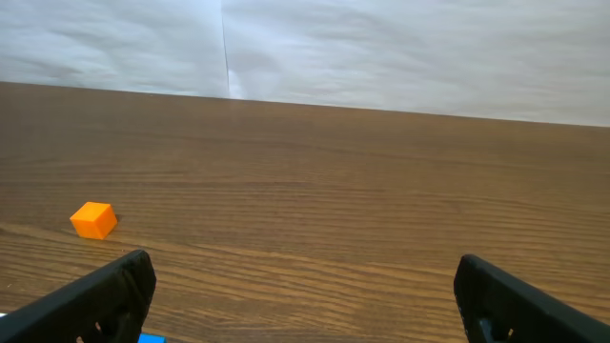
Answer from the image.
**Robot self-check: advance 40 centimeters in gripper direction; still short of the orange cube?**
No

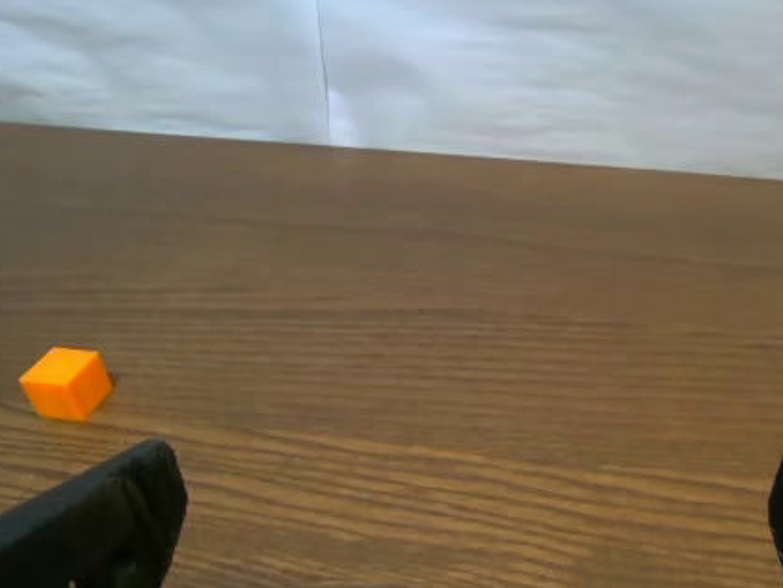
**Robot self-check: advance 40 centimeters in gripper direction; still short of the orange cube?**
No

